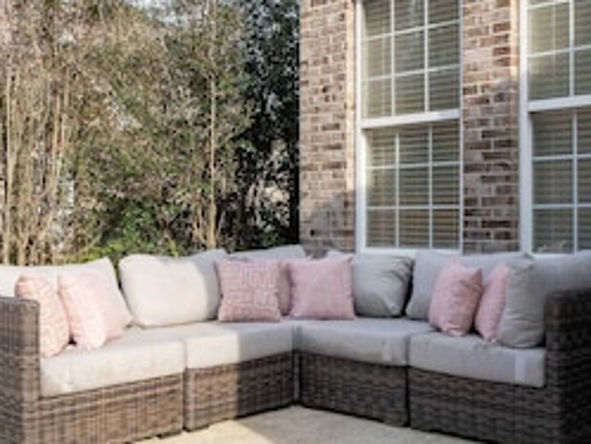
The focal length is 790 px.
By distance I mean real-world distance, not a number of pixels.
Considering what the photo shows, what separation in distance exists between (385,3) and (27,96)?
2829 millimetres

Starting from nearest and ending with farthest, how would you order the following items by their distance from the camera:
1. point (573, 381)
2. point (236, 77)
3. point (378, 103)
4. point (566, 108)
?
point (573, 381) → point (566, 108) → point (378, 103) → point (236, 77)

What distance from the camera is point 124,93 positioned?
22.2 feet

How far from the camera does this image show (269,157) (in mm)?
7404

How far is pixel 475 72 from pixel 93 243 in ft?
11.4

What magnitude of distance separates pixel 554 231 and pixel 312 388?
1.79 metres

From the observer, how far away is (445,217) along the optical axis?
18.0 feet

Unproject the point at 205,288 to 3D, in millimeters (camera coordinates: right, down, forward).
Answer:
(-553, 413, 4941)

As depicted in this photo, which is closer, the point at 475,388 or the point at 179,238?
the point at 475,388

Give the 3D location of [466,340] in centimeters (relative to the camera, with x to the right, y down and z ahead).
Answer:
(90, 62, 409)

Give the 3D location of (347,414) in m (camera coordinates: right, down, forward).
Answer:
(0.31, 1.12, 4.58)

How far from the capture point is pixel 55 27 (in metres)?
6.54

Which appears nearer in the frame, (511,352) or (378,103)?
(511,352)

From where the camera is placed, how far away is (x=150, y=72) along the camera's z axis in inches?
271

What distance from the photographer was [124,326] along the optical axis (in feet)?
14.7

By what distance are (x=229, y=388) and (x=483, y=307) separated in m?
1.47

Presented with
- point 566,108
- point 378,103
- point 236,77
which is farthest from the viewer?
point 236,77

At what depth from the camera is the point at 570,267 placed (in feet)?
13.5

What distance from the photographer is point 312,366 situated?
15.6 feet

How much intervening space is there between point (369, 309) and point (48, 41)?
349 cm

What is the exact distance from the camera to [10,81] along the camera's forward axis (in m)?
6.20

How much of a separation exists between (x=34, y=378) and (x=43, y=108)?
10.4 ft

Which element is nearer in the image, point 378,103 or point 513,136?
point 513,136
